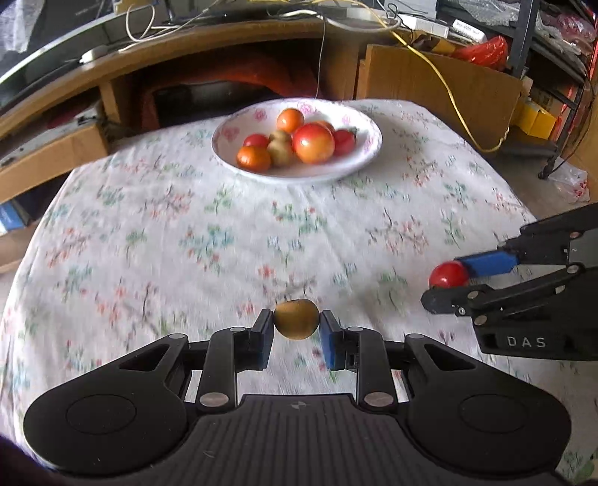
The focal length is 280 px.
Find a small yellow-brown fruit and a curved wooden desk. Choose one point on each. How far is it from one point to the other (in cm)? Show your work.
Small yellow-brown fruit: at (296, 319), depth: about 13.9 cm
Curved wooden desk: at (187, 41), depth: about 27.2 cm
Offset across the image: about 34.8 cm
Depth offset = 27.2 - 13.9 = 13.3 cm
Total distance = sqrt(offset across the image^2 + depth offset^2) = sqrt(34.8^2 + 13.3^2) = 37.3 cm
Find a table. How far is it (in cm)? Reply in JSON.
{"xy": [187, 232], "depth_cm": 23.0}
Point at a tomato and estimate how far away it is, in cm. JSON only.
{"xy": [447, 275], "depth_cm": 17.1}
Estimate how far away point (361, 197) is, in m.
0.26
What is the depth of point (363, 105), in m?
0.39
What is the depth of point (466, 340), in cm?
16.7
